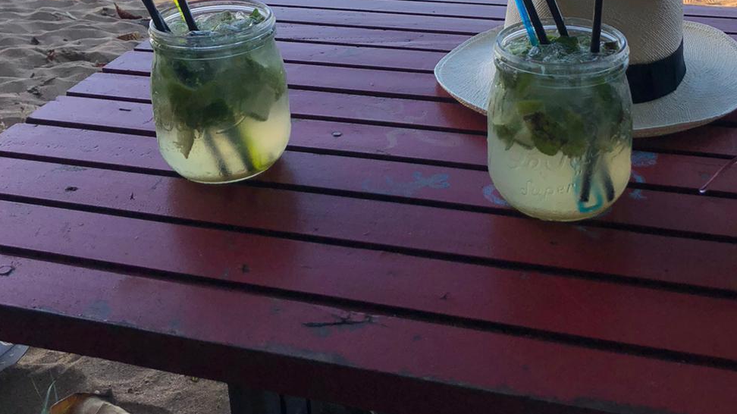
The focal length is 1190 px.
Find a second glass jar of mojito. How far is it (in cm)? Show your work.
Position in the image: (561, 122)
Endpoints: (559, 219), (568, 20)
Span in the image = √((568 − 559)² + (219 − 20)²) = 199 px
Physical span ≈ 11.4 cm
Distance from the camera = focal length × physical span ÷ span in the image = 1190 × 11.4 ÷ 199 = 68.2 cm
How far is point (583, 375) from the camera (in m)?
0.596
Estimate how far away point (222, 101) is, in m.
0.728
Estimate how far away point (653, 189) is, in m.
0.756
